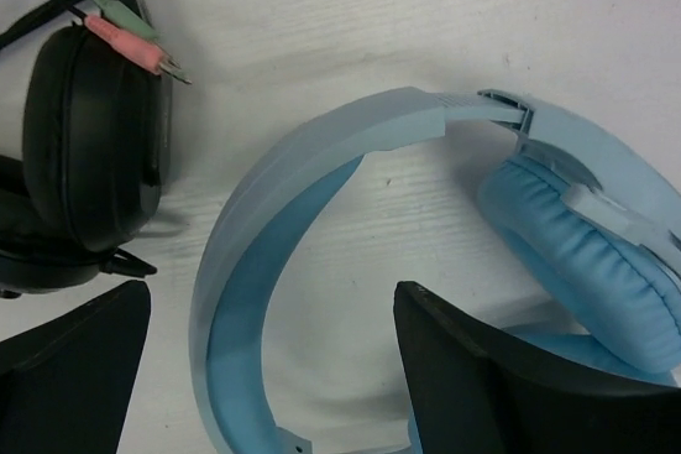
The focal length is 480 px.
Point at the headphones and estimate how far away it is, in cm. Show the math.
Position in the image: (36, 224)
Endpoints: (22, 292), (35, 62)
Size in pixels = sqrt((35 - 22)^2 + (292 - 62)^2) = 230 px
Actual size: about 9.0 cm
Distance = focal length * actual size / size in pixels = 480 * 9.0 / 230 = 18.8 cm
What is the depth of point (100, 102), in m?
0.171
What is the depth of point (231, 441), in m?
0.194
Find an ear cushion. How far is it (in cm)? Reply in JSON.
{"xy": [608, 281], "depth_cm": 16.2}
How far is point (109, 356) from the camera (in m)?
0.119
